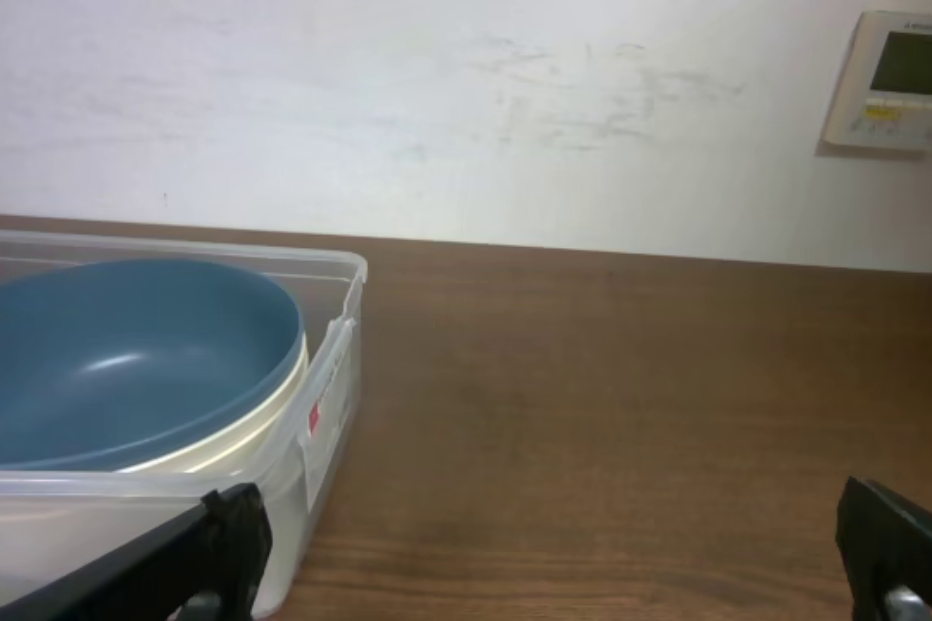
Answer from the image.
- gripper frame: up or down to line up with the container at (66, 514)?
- Down.
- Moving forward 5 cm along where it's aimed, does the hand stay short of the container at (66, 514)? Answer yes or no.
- Yes.
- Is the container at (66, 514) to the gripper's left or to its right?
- Left.
